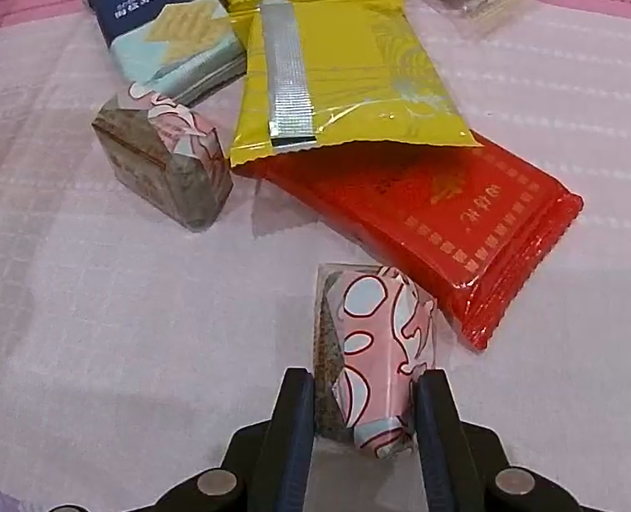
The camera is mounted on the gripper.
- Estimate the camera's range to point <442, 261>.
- 14.3 centimeters.
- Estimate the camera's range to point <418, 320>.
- 12.4 centimeters.
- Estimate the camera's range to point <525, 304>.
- 14.8 centimeters.
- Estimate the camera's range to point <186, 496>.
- 7.6 centimeters.
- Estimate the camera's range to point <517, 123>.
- 17.6 centimeters.
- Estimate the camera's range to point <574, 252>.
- 15.3 centimeters.
